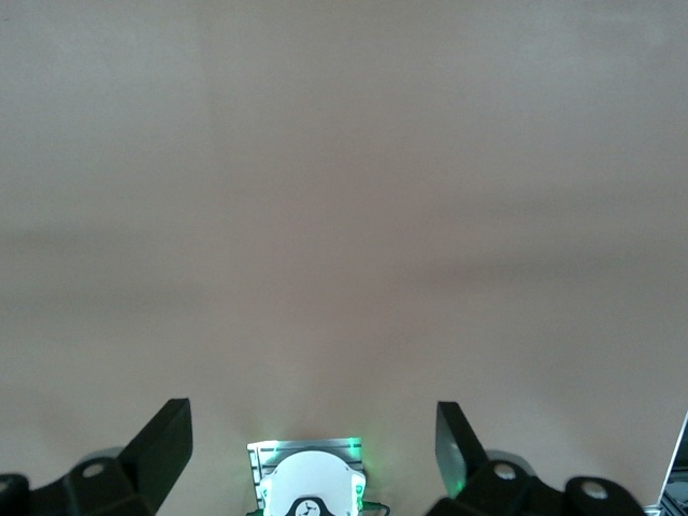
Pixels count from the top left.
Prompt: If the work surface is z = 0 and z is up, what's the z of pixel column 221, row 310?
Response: Its height is 0.0 cm.

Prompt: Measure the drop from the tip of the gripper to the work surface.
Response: I'd estimate 43.6 cm.

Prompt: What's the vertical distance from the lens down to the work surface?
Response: The camera is at 56.9 cm.

